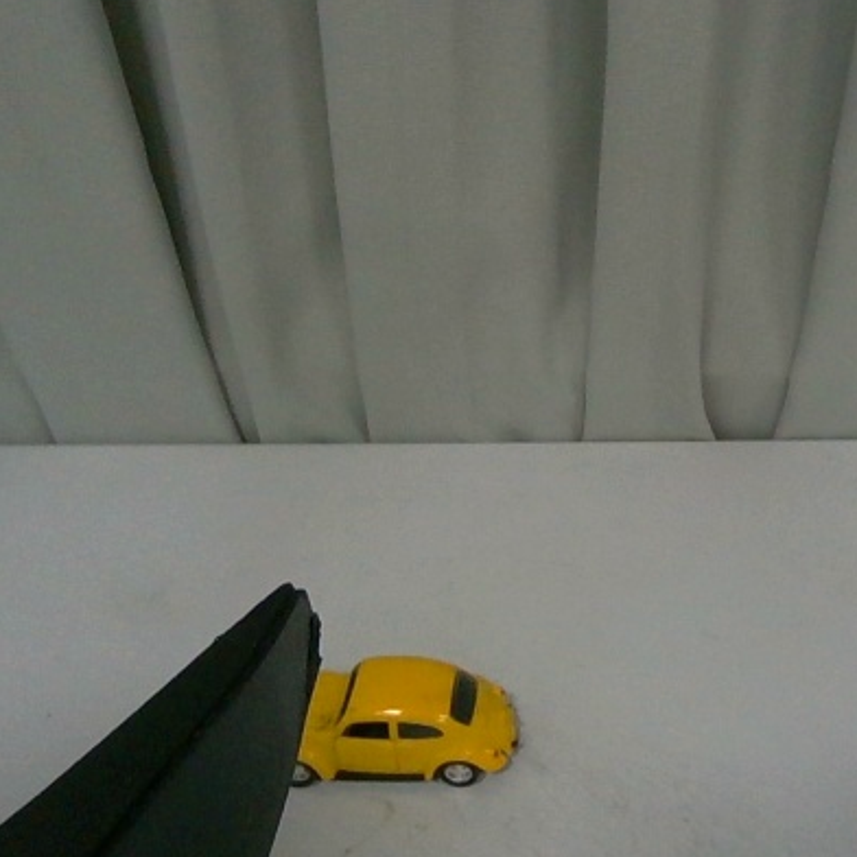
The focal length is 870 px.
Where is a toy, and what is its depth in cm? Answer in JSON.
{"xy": [405, 720], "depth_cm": 35.8}
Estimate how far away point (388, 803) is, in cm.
36.9
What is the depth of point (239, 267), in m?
0.507
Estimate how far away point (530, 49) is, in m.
0.434
